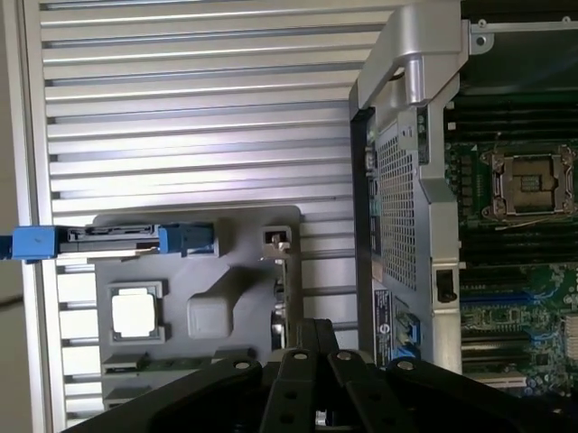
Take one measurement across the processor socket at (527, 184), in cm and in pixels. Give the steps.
True size ≈ 6.4 cm
Edge pixels: (526, 154), (530, 217)
Size in pixels = √((530 - 526)² + (217 - 154)²) = 63 px
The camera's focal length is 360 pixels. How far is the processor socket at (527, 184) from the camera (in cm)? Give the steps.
Distance from the camera = focal length · true size / size in pixels = 360 · 6.4 / 63 = 36.6 cm
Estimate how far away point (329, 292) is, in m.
0.38
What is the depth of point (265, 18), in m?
0.38
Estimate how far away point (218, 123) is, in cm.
37.8
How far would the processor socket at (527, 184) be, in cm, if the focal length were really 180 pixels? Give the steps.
Distance from the camera = focal length · true size / size in pixels = 180 · 6.4 / 63 = 18.3 cm
